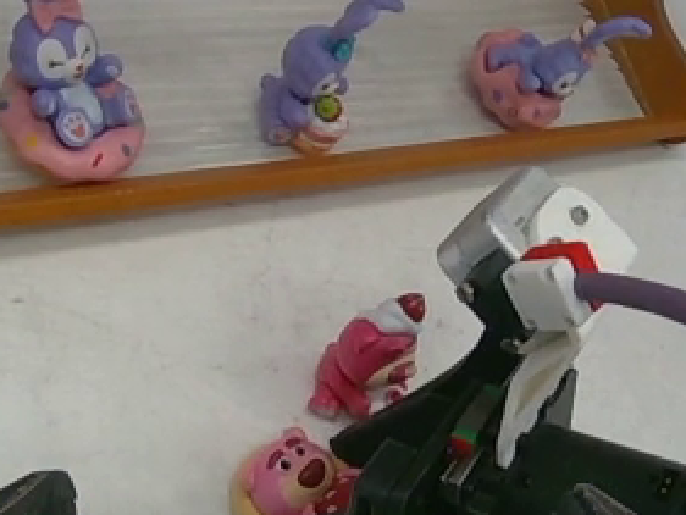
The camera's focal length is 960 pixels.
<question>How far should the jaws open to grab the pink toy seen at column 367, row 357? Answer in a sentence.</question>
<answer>The true width of the pink toy seen at column 367, row 357 is 3.6 cm.</answer>
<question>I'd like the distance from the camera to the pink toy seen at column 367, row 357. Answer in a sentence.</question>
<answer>The pink toy seen at column 367, row 357 has a depth from the camera of 39.5 cm.</answer>
